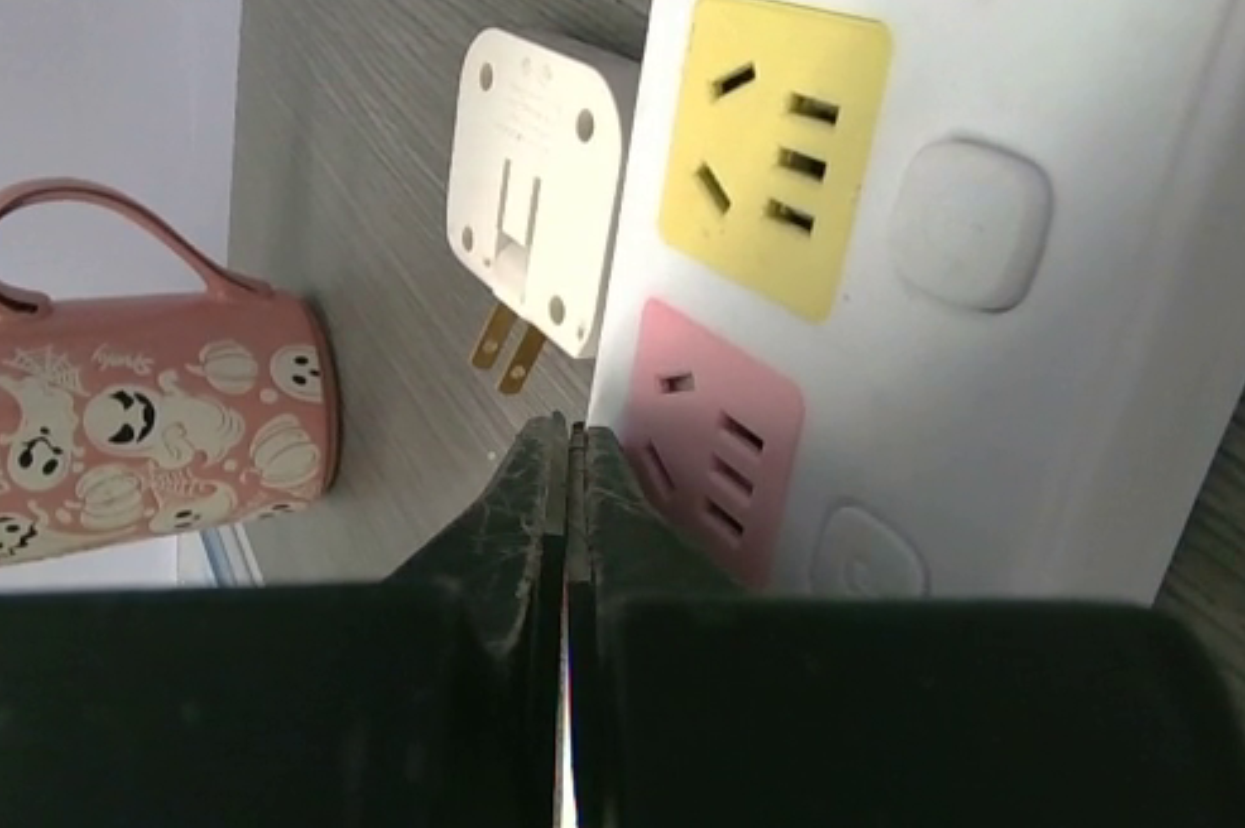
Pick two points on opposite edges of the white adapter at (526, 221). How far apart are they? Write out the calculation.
Real size ≈ 7.1 cm
Opposite edges: (501, 388), (555, 39)
Size in pixels = √((555 − 501)² + (388 − 39)²) = 353 px
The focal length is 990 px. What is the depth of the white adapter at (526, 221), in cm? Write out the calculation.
Depth = focal length × real size ÷ size in pixels = 990 × 7.1 ÷ 353 = 19.9 cm
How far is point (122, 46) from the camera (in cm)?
47.5
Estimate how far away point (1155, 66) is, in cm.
7.9
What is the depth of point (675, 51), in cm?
13.0
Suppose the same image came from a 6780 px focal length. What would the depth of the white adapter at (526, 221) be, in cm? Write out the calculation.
Depth = focal length × real size ÷ size in pixels = 6780 × 7.1 ÷ 353 = 136.4 cm
